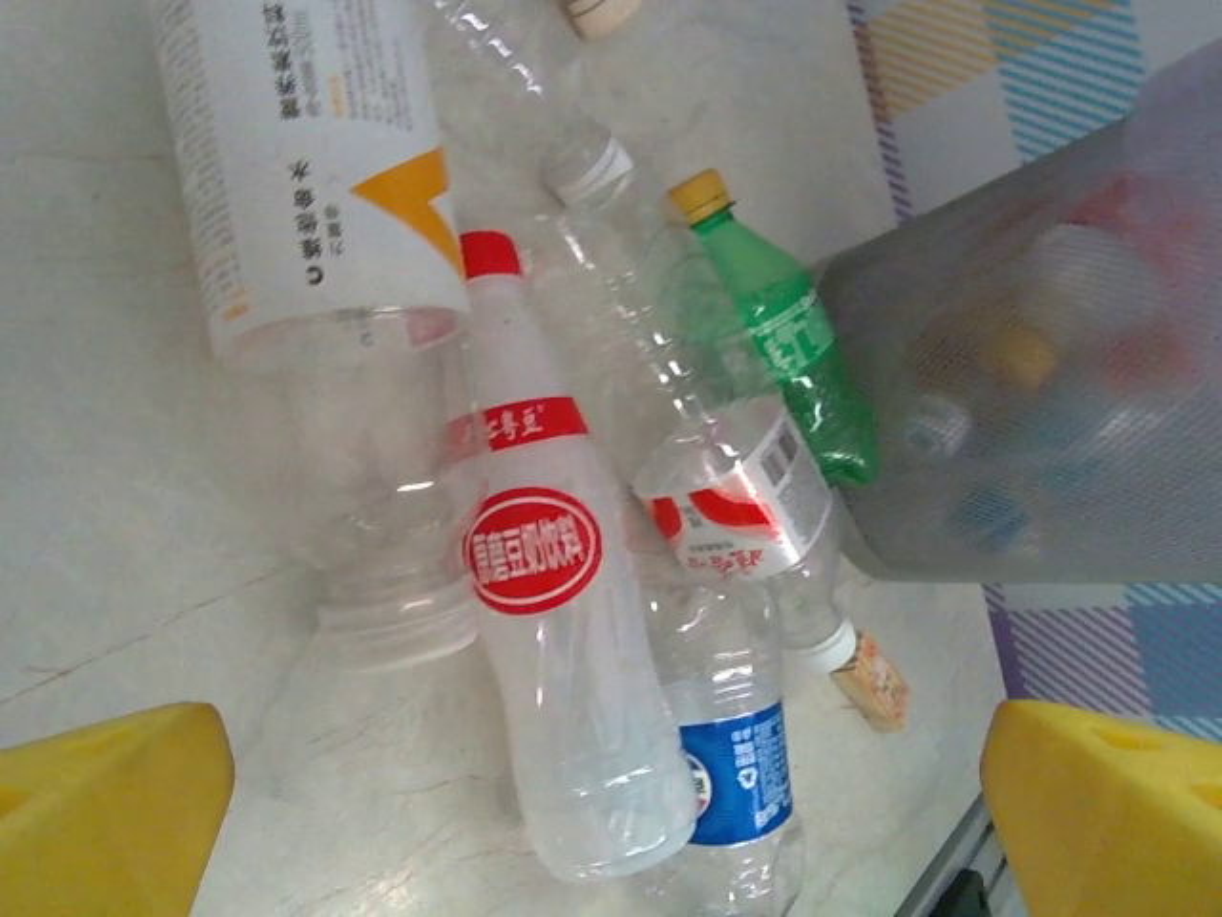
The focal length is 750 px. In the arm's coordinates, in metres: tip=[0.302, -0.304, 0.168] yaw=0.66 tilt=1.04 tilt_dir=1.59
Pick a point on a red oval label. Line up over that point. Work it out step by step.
Red oval label: at (537, 539)
Going straight down, the gripper lands at: (198, 721)
Error right in the picture ≈ 0.071 m
Error up in the picture ≈ 0.050 m
Picture right, in the arm's axes = (cos(yaw), sin(yaw)) = (cos(0.66), sin(0.66)) = (0.790, 0.613)
Picture up, in the arm's axes = (-sin(yaw), cos(yaw)) = (-0.613, 0.790)
Move = error right × picture right + error up × picture up = 0.071 × (0.790, 0.613) + 0.050 × (-0.613, 0.790) = (0.025, 0.083) m
Target = tip + move = (0.302, -0.304) + (0.025, 0.083) = (0.327, -0.221) m
Distance to move = √(0.025² + 0.083²) = 0.087 m
Already lined up (within 0.02 m)? 0.087 ≥ 0.02, so no
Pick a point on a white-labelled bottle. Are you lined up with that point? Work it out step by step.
White-labelled bottle: at (600, 768)
Going straight down, the gripper lands at: (198, 721)
Error right in the picture ≈ 0.095 m
Error up in the picture ≈ -0.014 m
Picture right, in the arm's axes = (cos(yaw), sin(yaw)) = (cos(0.66), sin(0.66)) = (0.790, 0.613)
Picture up, in the arm's axes = (-sin(yaw), cos(yaw)) = (-0.613, 0.790)
Move = error right × picture right + error up × picture up = 0.095 × (0.790, 0.613) + (-0.014) × (-0.613, 0.790) = (0.084, 0.047) m
Target = tip + move = (0.302, -0.304) + (0.084, 0.047) = (0.386, -0.257) m
Distance to move = √(0.084² + 0.047²) = 0.096 m
Lined up (within 0.02 m)? 0.096 ≥ 0.02, so no
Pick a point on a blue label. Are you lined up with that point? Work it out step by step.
Blue label: at (736, 755)
Going straight down, the gripper lands at: (198, 721)
Error right in the picture ≈ 0.153 m
Error up in the picture ≈ -0.014 m
Picture right, in the arm's axes = (cos(yaw), sin(yaw)) = (cos(0.66), sin(0.66)) = (0.790, 0.613)
Picture up, in the arm's axes = (-sin(yaw), cos(yaw)) = (-0.613, 0.790)
Move = error right × picture right + error up × picture up = 0.153 × (0.790, 0.613) + (-0.014) × (-0.613, 0.790) = (0.129, 0.083) m
Target = tip + move = (0.302, -0.304) + (0.129, 0.083) = (0.431, -0.221) m
Distance to move = √(0.129² + 0.083²) = 0.153 m
Lined up (within 0.02 m)? 0.153 ≥ 0.02, so no
